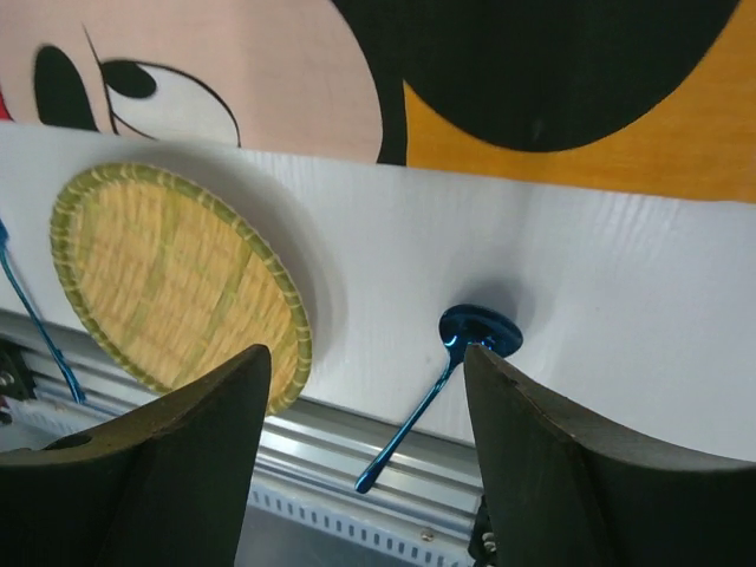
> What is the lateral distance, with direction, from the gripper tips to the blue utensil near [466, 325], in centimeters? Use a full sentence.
The left/right displacement of the blue utensil near [466, 325] relative to the tool tip is 4.5 centimeters to the right.
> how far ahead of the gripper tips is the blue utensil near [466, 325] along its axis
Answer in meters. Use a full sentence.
Looking down the gripper's axis, the fingertips are behind the blue utensil near [466, 325] by 0.046 meters.
